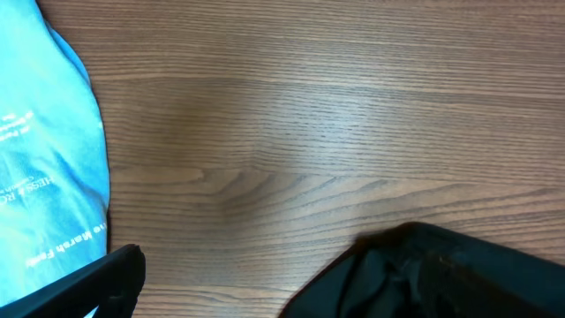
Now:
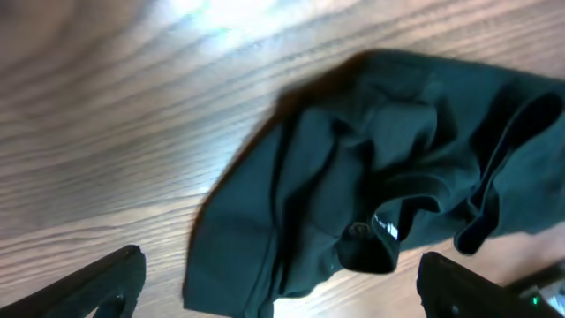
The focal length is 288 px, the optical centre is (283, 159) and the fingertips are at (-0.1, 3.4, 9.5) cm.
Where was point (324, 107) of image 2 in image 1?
[381, 251]
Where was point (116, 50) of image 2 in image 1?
[276, 199]
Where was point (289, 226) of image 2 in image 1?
out of view
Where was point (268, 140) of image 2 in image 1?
[343, 265]
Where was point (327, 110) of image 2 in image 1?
[382, 254]
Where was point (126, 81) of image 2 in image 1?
[275, 213]
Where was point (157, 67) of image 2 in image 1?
[292, 209]
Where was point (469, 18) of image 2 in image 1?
[490, 213]
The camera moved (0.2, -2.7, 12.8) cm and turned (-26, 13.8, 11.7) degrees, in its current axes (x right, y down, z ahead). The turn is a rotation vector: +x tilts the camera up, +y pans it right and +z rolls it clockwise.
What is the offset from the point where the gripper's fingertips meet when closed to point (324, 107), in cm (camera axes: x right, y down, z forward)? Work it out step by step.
In image 1: (381, 251)
Lens distortion: small, but the parallax is too slight for a reliable depth
Estimated depth ≈ 15.9 cm
Right of the camera = (x − centre x) × depth / focal length = (324 − 283) × 15.9 / 288 = 2.3 cm
Down from the camera = (y − centre y) × depth / focal length = (107 − 159) × 15.9 / 288 = -2.9 cm
Offset = (right, down, depth) − fingertips = (2.3, -2.9, 15.9) − (-0.1, 3.4, 9.5) = (2.4, -6.3, 6.4) cm
Between the fingers? no
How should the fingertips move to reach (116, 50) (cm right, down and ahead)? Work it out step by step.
In image 1: (276, 199)
Lens distortion: small
With the camera's turn undone = (276, 199) rotated by (26, -13.8, -11.7) degrees = (197, 73)
Parallax in x = 197 − 116 = 81 px
Pixels from centre = 197 − 283 = -86 px
Depth = (focal length × move right − pixels from centre × move ahead) / parallax = (288 × 0.2 − (-86) × 12.8) / 81 = (57.6 − (-1100.8)) / 81 = 1158.4 / 81 = 14.3 cm
Right of the camera = (x − centre x) × depth / focal length = (116 − 283) × 14.3 / 288 = -8.3 cm
Down from the camera = (y − centre y) × depth / focal length = (50 − 159) × 14.3 / 288 = -5.4 cm
Offset = (right, down, depth) − fingertips = (-8.3, -5.4, 14.3) − (-0.1, 3.4, 9.5) = (-8.2, -8.8, 4.8) cm
Between the fingers? no
